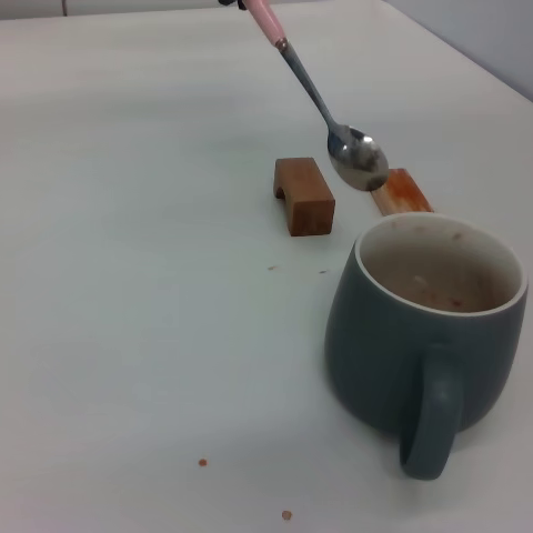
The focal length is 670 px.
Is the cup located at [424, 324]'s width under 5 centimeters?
No
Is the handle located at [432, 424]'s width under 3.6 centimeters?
Yes
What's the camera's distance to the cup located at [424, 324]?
0.295 meters
